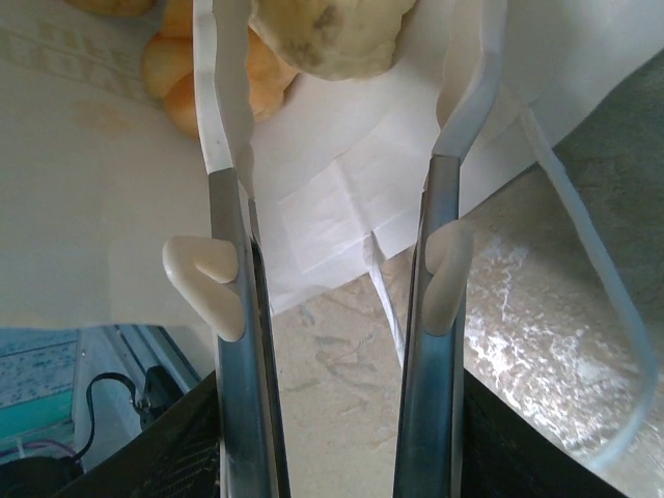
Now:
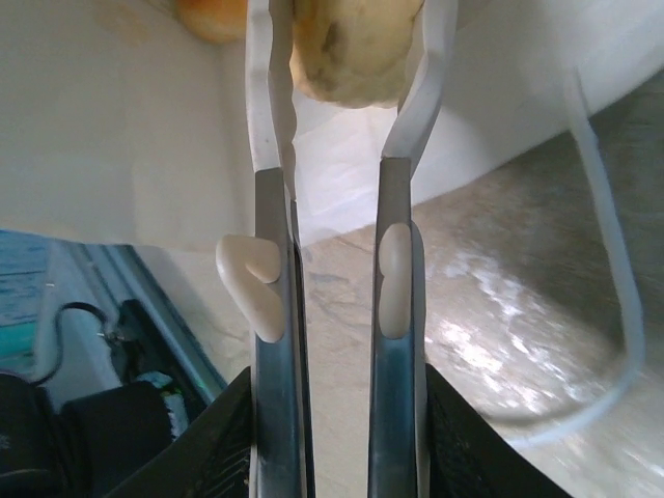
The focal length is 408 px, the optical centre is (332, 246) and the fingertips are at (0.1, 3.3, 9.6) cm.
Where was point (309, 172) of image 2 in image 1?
[300, 233]
